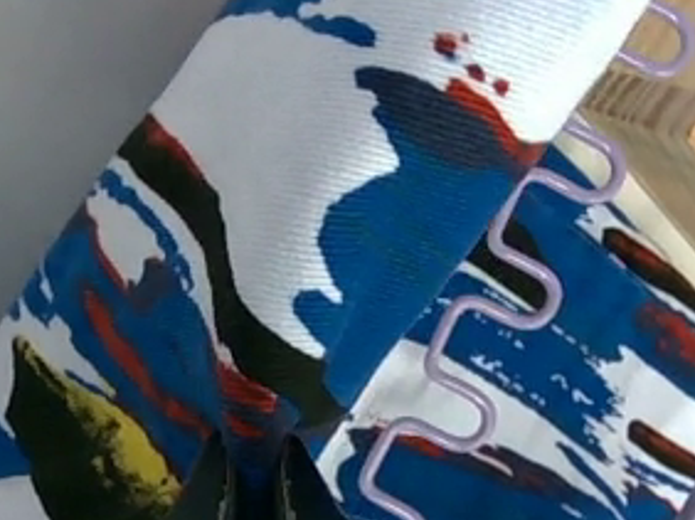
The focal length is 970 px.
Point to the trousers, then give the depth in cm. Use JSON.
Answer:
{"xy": [420, 67], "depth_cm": 14.3}

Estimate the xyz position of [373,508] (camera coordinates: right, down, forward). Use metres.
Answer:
(0.010, 0.092, 0.354)

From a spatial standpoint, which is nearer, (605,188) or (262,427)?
(262,427)

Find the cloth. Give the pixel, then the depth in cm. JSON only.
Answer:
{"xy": [252, 486], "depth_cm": 13.8}

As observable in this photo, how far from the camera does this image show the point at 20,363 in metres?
0.188

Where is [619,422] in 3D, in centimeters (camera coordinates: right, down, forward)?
(11.6, 7.0, 41.8)

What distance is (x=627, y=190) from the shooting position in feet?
1.325

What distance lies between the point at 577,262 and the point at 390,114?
0.245m

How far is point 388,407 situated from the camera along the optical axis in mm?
344

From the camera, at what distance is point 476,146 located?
14.5 cm

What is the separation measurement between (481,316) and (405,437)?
0.052 metres

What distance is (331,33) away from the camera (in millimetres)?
149

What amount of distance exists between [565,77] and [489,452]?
260 mm

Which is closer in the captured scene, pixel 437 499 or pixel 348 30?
pixel 348 30

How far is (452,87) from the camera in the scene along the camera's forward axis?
14.3 centimetres

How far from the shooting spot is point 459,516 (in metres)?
0.385

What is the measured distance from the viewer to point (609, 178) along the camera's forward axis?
377mm

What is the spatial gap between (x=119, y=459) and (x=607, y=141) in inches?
10.28

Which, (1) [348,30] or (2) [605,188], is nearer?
(1) [348,30]
